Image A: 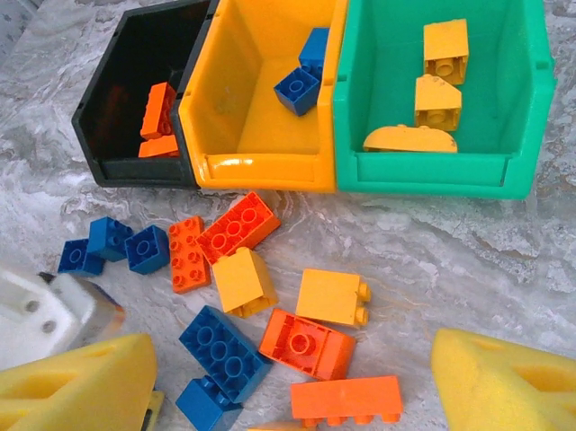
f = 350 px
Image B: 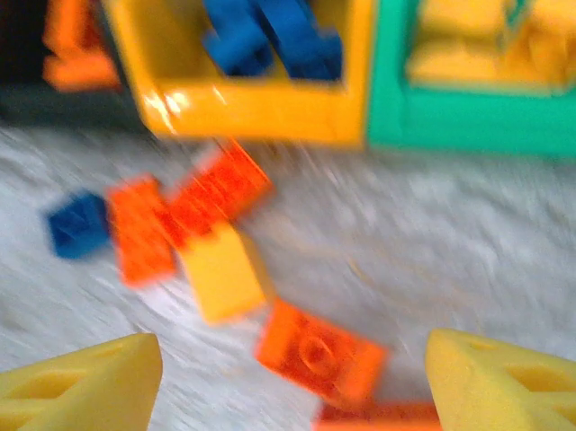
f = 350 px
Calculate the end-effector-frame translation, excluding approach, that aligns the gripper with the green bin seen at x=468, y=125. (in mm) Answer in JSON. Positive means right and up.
{"right_mm": 81, "up_mm": 41}
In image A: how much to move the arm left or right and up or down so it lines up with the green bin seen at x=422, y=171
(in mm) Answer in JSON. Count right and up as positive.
{"right_mm": 87, "up_mm": 1}
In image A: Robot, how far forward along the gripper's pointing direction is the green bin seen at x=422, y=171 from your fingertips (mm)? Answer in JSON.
{"estimate_mm": 151}
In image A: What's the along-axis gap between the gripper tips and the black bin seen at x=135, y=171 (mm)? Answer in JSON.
{"estimate_mm": 240}
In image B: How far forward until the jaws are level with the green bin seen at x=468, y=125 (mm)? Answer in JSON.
{"estimate_mm": 91}
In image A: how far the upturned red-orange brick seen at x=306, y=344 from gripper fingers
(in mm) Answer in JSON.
{"estimate_mm": 156}
